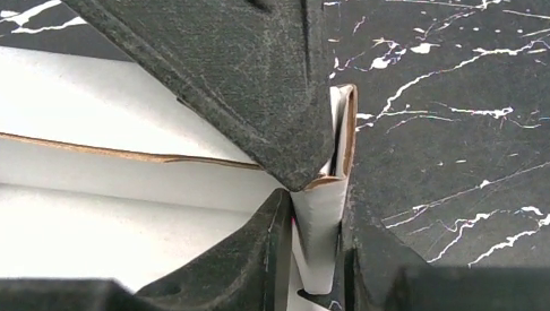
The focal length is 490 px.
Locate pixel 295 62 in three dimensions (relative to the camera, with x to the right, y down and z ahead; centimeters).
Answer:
(0.4, -1.8, 9.6)

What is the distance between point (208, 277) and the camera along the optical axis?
3.21 inches

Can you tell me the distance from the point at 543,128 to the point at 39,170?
192 millimetres

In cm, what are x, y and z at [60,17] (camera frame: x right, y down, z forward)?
(-9.4, -6.1, 22.9)

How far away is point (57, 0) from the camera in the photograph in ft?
0.77

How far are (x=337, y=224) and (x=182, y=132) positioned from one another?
1.76 inches

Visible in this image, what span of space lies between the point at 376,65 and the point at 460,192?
0.220ft

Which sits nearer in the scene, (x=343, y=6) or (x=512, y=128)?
(x=512, y=128)

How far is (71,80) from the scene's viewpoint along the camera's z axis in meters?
0.12

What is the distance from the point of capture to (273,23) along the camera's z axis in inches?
3.66

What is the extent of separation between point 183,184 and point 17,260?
6.3 cm

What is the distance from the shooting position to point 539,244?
17.0cm

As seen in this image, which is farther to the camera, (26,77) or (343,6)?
(343,6)

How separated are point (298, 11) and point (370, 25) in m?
0.14

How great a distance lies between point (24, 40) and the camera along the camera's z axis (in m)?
0.22

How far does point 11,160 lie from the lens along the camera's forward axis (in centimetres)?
17.1

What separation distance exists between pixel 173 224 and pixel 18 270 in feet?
0.17

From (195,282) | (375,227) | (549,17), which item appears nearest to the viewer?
(195,282)

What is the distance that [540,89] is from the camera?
7.96 inches

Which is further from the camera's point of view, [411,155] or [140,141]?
[411,155]

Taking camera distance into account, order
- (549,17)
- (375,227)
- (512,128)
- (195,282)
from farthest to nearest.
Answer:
(549,17)
(512,128)
(375,227)
(195,282)

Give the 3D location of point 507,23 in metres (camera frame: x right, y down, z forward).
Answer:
(0.112, -0.064, 0.221)

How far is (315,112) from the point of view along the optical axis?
0.325 ft
